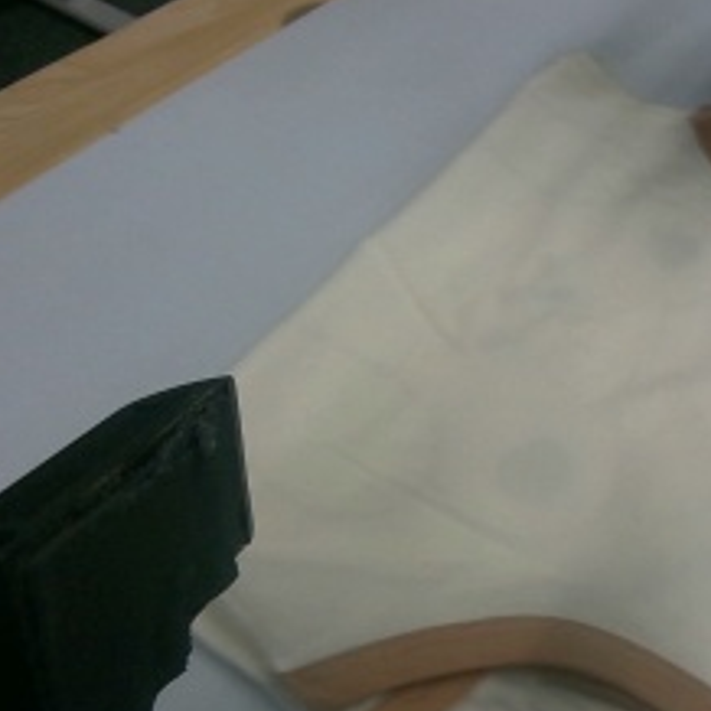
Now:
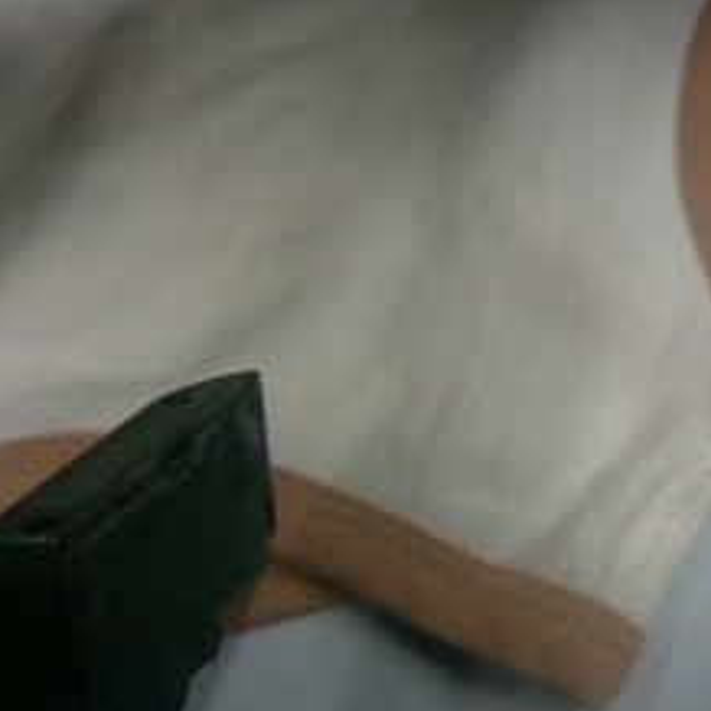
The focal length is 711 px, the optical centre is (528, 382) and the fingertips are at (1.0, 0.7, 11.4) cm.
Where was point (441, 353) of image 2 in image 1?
out of view
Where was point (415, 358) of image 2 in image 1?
out of view
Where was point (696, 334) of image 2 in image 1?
out of view
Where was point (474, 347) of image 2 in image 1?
out of view
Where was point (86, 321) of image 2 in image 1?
[550, 537]
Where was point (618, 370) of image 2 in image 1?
out of view
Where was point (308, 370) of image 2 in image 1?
[700, 609]
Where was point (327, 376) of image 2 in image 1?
out of view
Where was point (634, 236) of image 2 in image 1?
out of view
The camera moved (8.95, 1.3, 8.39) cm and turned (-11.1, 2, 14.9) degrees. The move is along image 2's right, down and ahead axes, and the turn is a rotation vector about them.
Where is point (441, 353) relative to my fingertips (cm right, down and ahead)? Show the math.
In image 1: out of view, so can't triangulate
Estimated depth ≈ 12.2 cm
Right of the camera = (x - centre x) * depth / focal length = (441 - 528) * 12.2 / 711 = -1.5 cm
Down from the camera = (y - centre y) * depth / focal length = (353 - 382) * 12.2 / 711 = -0.5 cm
From the fingertips = (right, down, depth) - fingertips = (-1.5, -0.5, 12.2) - (1.0, 0.7, 11.4) = (-2.5, -1.2, 0.8) cm
Between the fingers? maybe
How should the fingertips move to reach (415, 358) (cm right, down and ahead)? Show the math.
In image 1: out of view, so can't triangulate
Estimated depth ≈ 12.1 cm
Right of the camera = (x - centre x) * depth / focal length = (415 - 528) * 12.1 / 711 = -1.9 cm
Down from the camera = (y - centre y) * depth / focal length = (358 - 382) * 12.1 / 711 = -0.4 cm
From the fingertips = (right, down, depth) - fingertips = (-1.9, -0.4, 12.1) - (1.0, 0.7, 11.4) = (-2.9, -1.1, 0.7) cm
Between the fingers? maybe
